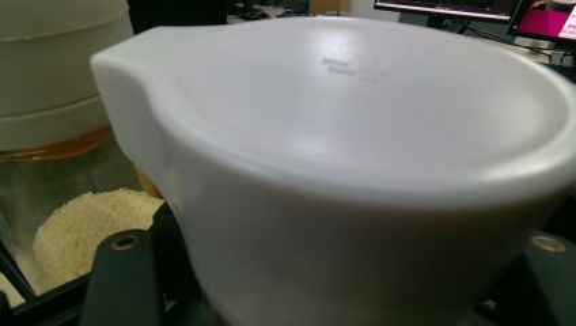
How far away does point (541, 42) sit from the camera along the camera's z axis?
4.645 feet

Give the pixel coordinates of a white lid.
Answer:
[366, 116]

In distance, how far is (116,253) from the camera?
6.9 cm

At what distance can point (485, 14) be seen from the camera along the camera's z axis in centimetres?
142.1

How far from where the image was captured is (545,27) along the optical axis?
129.2cm

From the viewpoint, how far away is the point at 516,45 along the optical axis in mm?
1469
